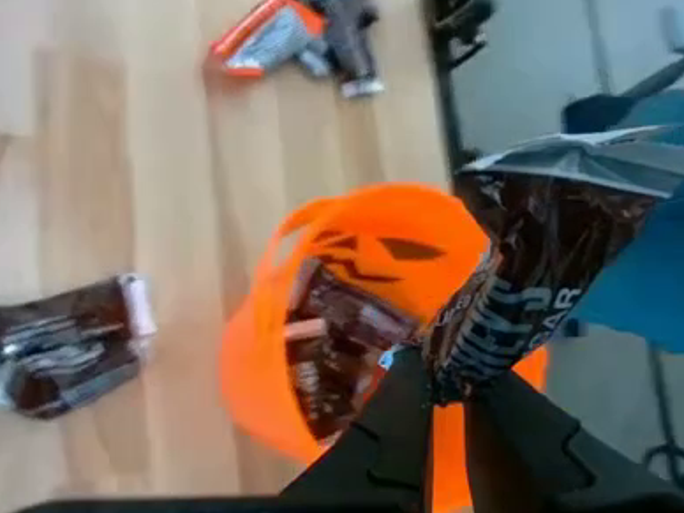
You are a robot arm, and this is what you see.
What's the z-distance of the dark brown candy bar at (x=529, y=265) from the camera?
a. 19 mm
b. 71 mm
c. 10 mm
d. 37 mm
b. 71 mm
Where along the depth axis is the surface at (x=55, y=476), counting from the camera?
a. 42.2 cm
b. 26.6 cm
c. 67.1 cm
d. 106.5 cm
b. 26.6 cm
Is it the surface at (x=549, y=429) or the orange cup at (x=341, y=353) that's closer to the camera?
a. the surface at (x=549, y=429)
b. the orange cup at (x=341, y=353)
a. the surface at (x=549, y=429)
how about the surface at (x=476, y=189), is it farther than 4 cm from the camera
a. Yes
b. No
a. Yes
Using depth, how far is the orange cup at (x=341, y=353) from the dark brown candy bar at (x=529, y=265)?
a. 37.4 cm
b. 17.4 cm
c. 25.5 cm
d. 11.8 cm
c. 25.5 cm
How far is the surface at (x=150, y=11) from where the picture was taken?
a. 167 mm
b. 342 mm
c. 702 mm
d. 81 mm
b. 342 mm
